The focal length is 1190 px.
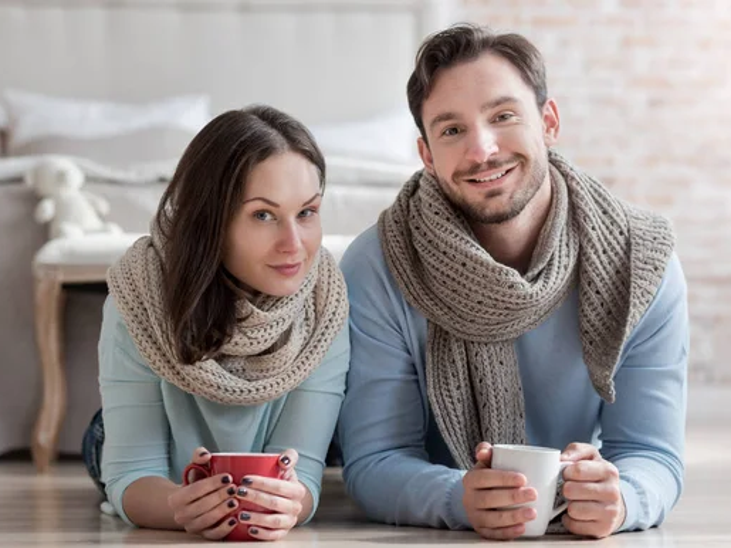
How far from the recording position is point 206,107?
4490 millimetres

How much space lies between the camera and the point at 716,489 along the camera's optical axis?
2532 millimetres

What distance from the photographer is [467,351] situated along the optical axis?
1.93m

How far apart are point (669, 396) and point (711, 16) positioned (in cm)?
306

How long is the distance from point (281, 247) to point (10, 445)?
1496mm

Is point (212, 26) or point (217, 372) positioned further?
point (212, 26)

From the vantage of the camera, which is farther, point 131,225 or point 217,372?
point 131,225

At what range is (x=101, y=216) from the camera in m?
3.04

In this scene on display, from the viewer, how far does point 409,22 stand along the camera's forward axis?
469 cm

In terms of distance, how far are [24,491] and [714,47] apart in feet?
10.7

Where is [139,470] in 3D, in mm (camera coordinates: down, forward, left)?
(296, 1794, 340)

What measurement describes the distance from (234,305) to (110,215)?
4.46 feet

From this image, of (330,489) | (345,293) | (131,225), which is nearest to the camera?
(345,293)

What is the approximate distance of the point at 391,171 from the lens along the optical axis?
10.3ft

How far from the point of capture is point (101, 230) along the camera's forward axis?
9.56 feet

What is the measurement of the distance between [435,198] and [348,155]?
2.02 metres

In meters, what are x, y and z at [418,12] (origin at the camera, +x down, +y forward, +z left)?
(-1.03, 4.68, -0.21)

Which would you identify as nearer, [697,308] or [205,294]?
[205,294]

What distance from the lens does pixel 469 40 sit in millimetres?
1931

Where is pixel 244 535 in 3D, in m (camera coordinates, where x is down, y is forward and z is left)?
(0.36, 1.65, 0.17)

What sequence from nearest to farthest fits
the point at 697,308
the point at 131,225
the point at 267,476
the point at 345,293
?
the point at 267,476 → the point at 345,293 → the point at 131,225 → the point at 697,308

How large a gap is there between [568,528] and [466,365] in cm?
34

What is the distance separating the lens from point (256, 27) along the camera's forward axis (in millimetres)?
4635
